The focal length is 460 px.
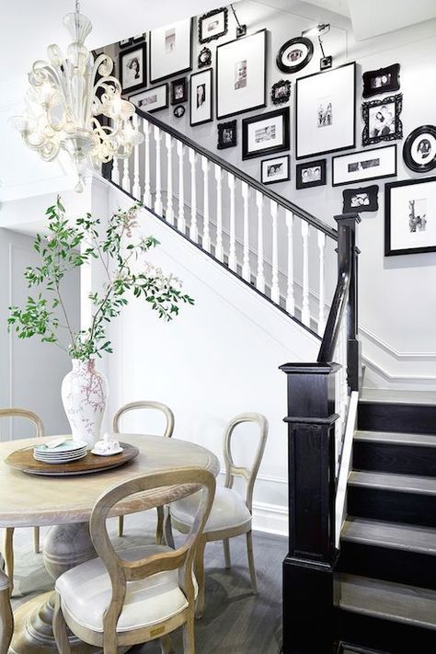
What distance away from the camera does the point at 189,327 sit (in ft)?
11.9

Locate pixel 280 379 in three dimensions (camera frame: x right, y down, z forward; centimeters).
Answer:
(45, 38, 331)

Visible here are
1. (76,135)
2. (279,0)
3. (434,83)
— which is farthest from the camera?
(279,0)

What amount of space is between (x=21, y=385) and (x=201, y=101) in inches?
138

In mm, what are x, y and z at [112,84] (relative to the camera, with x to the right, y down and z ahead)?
(-1121, -2585, 4871)

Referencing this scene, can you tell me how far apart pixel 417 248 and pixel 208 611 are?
9.80 ft

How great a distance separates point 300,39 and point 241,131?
0.95 m

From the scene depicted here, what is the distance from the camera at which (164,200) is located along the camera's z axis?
4820mm

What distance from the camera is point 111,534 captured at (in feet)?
10.4

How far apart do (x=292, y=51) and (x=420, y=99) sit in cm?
131

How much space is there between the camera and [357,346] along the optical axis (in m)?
2.96

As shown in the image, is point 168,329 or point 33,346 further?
point 33,346

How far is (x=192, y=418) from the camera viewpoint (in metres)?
3.63

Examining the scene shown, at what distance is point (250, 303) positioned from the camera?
3.39 meters

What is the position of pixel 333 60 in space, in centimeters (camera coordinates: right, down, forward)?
(103, -238, 409)

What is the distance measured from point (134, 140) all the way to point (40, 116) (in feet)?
1.84

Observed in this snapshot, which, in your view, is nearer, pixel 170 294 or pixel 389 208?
pixel 170 294

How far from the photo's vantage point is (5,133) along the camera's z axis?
420cm

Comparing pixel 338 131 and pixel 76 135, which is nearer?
pixel 76 135

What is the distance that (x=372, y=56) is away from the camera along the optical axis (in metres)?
3.91

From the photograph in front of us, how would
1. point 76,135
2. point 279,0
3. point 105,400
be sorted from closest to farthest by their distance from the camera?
1. point 105,400
2. point 76,135
3. point 279,0

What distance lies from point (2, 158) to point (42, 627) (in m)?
3.83

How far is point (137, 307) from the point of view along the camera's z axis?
3.87 meters
